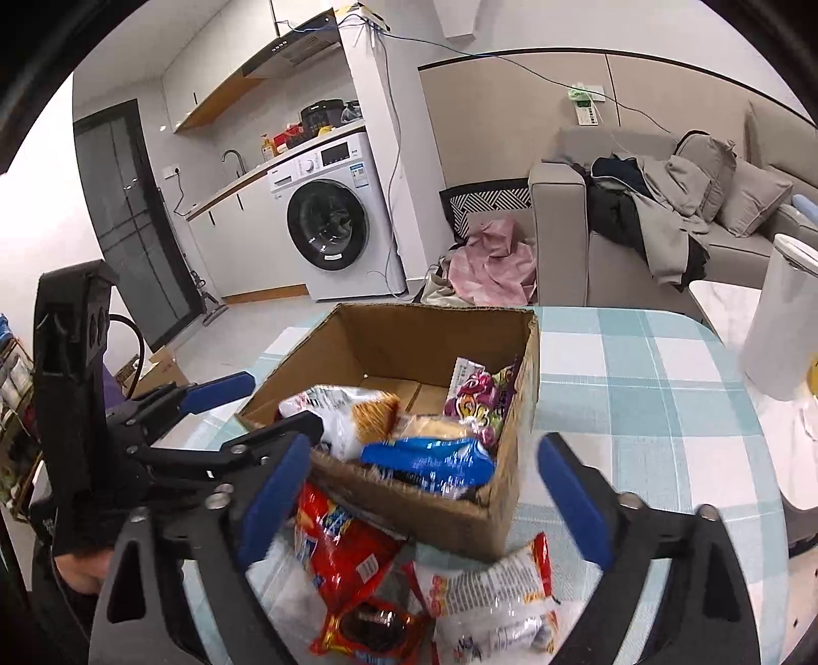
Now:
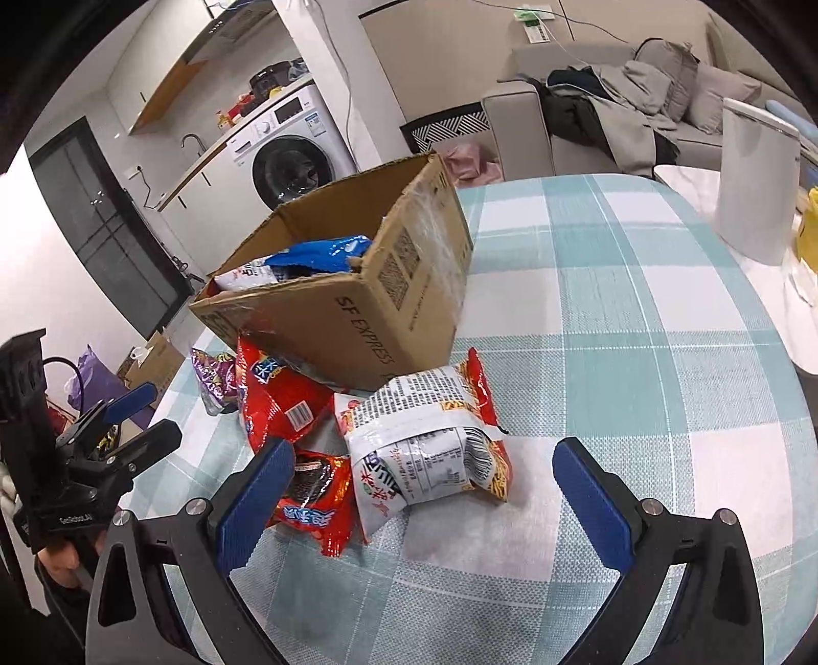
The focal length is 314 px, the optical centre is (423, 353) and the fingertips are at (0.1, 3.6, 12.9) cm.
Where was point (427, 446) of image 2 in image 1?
[511, 632]
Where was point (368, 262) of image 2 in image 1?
[494, 495]
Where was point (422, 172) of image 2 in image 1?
[527, 351]
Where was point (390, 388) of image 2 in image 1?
[482, 581]
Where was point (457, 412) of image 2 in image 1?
[535, 603]
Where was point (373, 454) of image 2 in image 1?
[468, 639]
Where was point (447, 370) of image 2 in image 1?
[523, 556]
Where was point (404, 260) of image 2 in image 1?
[510, 470]
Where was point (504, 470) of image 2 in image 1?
[556, 633]
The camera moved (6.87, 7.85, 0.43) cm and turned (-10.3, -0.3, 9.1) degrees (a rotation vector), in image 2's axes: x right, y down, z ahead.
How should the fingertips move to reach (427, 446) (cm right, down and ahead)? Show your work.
Match in image 1: (511, 632)
Lens distortion: too large to triangulate
Estimated depth ≈ 13.4 cm
Right of the camera = (x − centre x) × depth ÷ focal length = (427 − 423) × 13.4 ÷ 314 = 0.2 cm
Down from the camera = (y − centre y) × depth ÷ focal length = (446 − 353) × 13.4 ÷ 314 = 4.0 cm
Offset = (right, down, depth) − fingertips = (0.2, 4.0, 13.4) − (0.1, 3.6, 12.9) = (0.1, 0.4, 0.5) cm
Between the fingers? yes
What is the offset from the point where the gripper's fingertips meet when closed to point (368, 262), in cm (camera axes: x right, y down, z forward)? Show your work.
Match in image 1: (494, 495)
Lens distortion: too large to triangulate
Estimated depth ≈ 13.9 cm
Right of the camera ≈ -2.5 cm
Down from the camera ≈ -4.2 cm
Offset = (right, down, depth) − fingertips = (-2.5, -4.2, 13.9) − (0.1, 3.6, 12.9) = (-2.6, -7.8, 1.0) cm
Between the fingers? no
